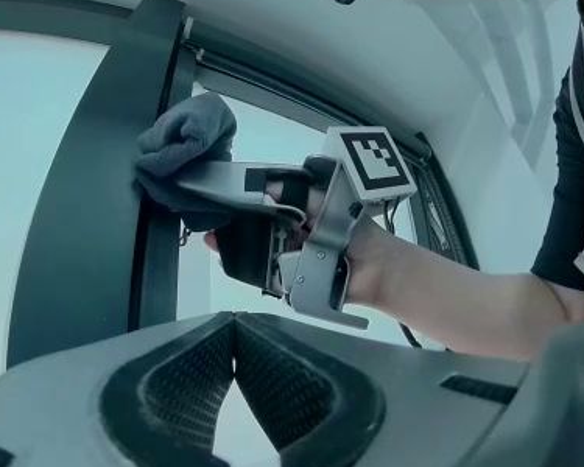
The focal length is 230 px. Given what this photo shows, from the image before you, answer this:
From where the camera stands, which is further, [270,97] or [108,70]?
[270,97]

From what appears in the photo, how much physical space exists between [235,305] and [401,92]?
0.72 metres

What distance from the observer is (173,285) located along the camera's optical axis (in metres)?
0.18

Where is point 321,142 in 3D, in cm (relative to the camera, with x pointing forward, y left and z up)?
(58.3, -8.2, 23.0)

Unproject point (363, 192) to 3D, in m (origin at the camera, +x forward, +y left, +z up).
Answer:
(0.169, -0.052, 0.028)

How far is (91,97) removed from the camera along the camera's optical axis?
0.14m

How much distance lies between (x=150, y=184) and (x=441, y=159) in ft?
3.01

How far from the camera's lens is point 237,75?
13.34 inches

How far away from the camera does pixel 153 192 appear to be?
0.16m

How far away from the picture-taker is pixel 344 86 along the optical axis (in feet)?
1.87

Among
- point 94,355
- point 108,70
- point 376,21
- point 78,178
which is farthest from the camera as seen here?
point 376,21

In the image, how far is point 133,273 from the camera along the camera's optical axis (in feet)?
0.52

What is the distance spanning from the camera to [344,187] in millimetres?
170

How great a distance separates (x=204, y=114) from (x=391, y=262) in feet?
0.61

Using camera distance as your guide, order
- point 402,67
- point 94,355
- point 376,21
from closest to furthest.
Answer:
point 94,355, point 376,21, point 402,67

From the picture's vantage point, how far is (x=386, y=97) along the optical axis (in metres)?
0.63

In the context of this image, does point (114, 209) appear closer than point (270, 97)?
Yes

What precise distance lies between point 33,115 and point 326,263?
1.515 ft

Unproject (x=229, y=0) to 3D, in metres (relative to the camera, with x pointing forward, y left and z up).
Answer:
(0.305, 0.091, 0.438)

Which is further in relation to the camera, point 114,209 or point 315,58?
point 315,58

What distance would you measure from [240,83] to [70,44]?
0.35 meters

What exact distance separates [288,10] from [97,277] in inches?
21.61

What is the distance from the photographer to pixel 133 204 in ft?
0.52
